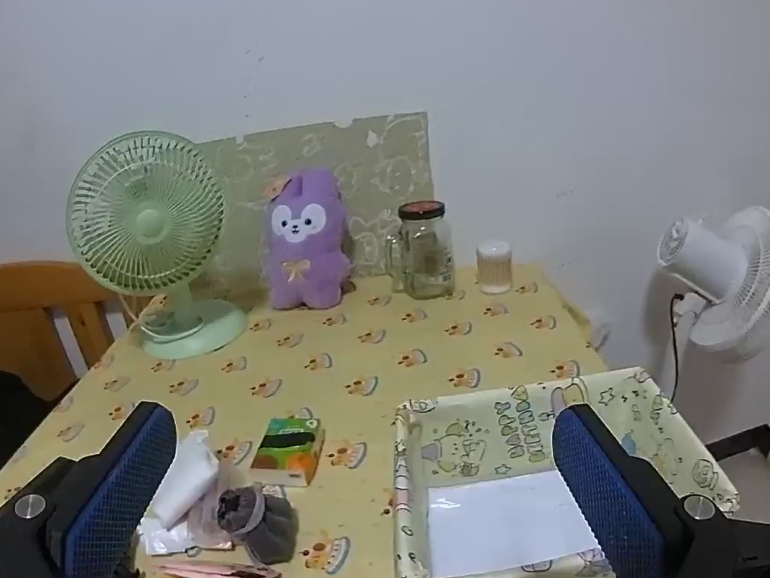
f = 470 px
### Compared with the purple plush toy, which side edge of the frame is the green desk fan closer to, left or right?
left

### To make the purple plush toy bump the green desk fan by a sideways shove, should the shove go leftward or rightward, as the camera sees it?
leftward

